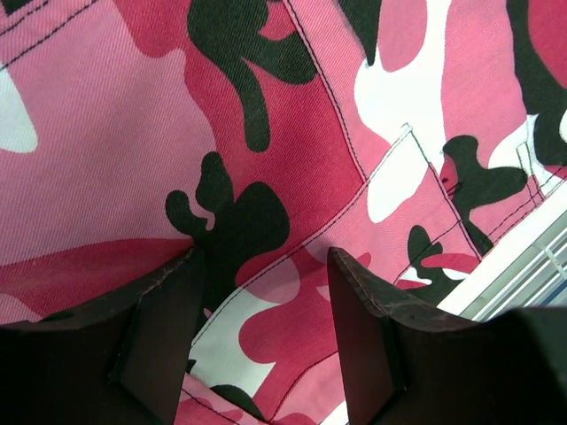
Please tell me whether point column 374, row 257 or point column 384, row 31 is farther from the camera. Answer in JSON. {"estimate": "point column 374, row 257"}
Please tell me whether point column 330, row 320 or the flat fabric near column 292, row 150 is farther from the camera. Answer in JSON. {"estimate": "point column 330, row 320"}
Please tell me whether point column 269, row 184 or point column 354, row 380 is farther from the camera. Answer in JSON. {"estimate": "point column 269, row 184"}
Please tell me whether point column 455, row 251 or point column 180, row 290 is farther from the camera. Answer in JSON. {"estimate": "point column 455, row 251"}
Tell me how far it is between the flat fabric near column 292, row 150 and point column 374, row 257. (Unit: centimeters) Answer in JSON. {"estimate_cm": 7.7}
